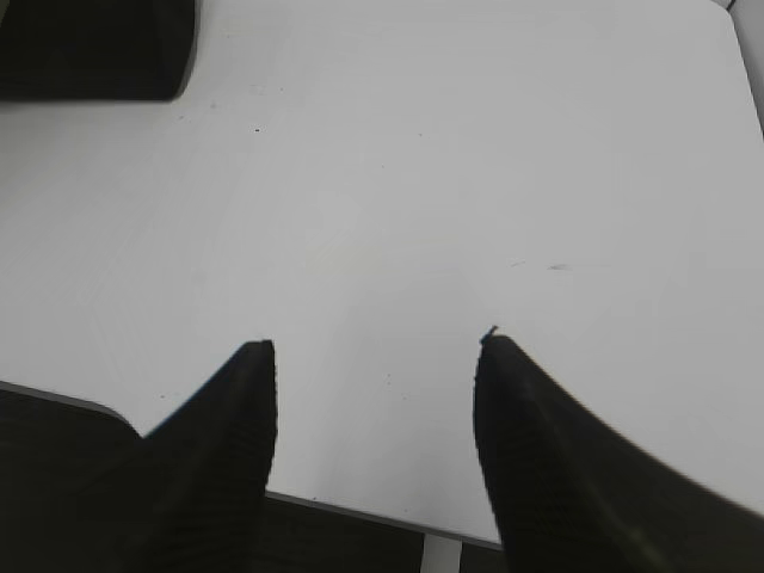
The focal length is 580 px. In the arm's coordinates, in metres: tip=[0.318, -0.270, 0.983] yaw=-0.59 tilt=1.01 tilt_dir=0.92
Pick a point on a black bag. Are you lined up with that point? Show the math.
Black bag: at (65, 48)
Spot straight below the gripper: (330, 540)
Gap right in the image ≈ -0.189 m
Gap up in the image ≈ 0.295 m
Image right, in the arm's axes = (cos(yaw), sin(yaw)) = (cos(-0.59), sin(-0.59)) = (0.831, -0.556)
Image up, in the arm's axes = (-sin(yaw), cos(yaw)) = (0.556, 0.831)
Move = gap right × image right + gap up × image up = -0.189 × (0.831, -0.556) + 0.295 × (0.556, 0.831) = (0.007, 0.350) m
New position = tip + move = (0.318, -0.270) + (0.007, 0.350) = (0.325, 0.080) m
Length of the move = √(0.007² + 0.350²) = 0.350 m
Lined up (within 0.02 m)? 0.350 ≥ 0.02, so no
